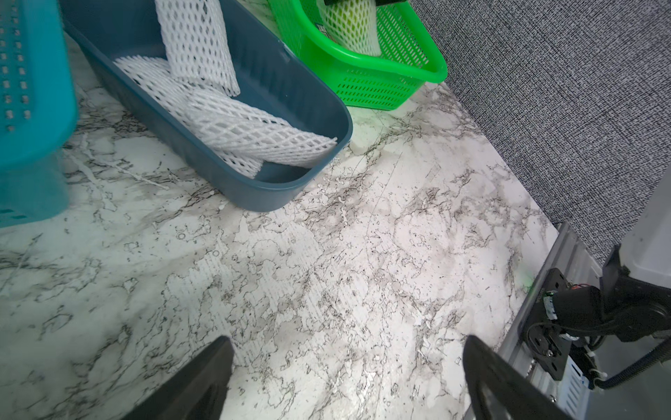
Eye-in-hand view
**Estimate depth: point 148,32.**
238 mm

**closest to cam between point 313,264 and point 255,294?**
Point 255,294

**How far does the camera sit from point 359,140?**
352 mm

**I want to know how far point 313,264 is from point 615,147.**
634 mm

